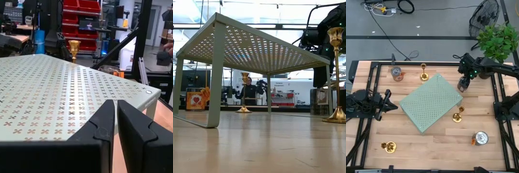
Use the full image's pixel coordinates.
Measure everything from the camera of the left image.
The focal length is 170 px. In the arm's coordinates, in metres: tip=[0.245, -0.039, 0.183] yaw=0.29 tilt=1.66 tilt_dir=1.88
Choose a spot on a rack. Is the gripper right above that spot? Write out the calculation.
Rack: pixel (30, 96)
Spot straight below the gripper: (108, 164)
Error right in the picture: about -0.093 m
Error up in the picture: about 0.097 m
Picture right, in the arm's axes = (cos(yaw), sin(yaw)) = (cos(0.29), sin(0.29)) = (0.958, 0.286)
Picture up, in the arm's axes = (-sin(yaw), cos(yaw)) = (-0.286, 0.958)
Move = error right * picture right + error up * picture up = -0.093 * (0.958, 0.286) + 0.097 * (-0.286, 0.958) = (-0.117, 0.066) m
Target = tip + move = (0.245, -0.039) + (-0.117, 0.066) = (0.128, 0.027) m
Length of the move = sqrt((-0.117)^2 + 0.066^2) = 0.134 m
Lined up (within 0.02 m)? 0.134 >= 0.02, so no
